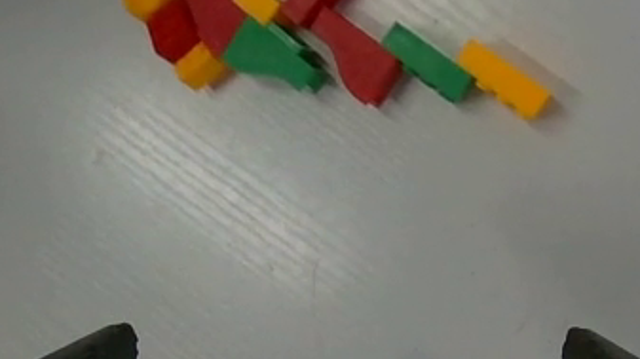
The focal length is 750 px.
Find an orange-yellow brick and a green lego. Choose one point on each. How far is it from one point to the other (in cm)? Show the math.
Orange-yellow brick: pixel (498, 76), depth ≈ 23.8 cm
Green lego: pixel (418, 56), depth ≈ 24.4 cm
Offset in the image plane ≈ 2.6 cm
Depth offset = 24.4 - 23.8 = 0.6 cm
Straight-line distance = √(offset in the image plane² + depth offset²) = √(2.6² + 0.6²) = 2.7 cm
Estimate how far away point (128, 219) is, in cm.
30.0
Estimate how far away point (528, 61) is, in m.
0.25
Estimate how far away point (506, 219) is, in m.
0.26
